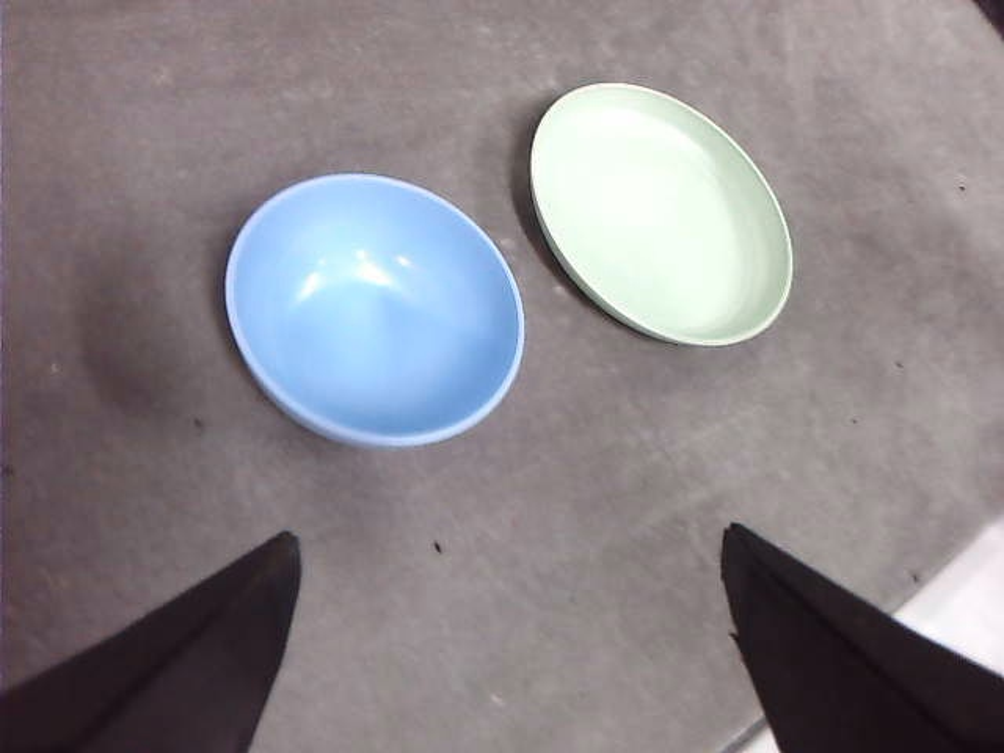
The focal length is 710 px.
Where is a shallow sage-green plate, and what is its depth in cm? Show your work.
Pixel: (659, 212)
Edges: (549, 107), (769, 327)
Apparent span = √((769 - 549)² + (327 - 107)²) = 311 px
True span ≈ 20.1 cm
Distance from the camera = focal length × true span / apparent span = 710 × 20.1 / 311 = 45.9 cm
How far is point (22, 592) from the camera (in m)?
0.276
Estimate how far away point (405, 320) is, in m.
0.374
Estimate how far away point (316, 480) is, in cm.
33.6
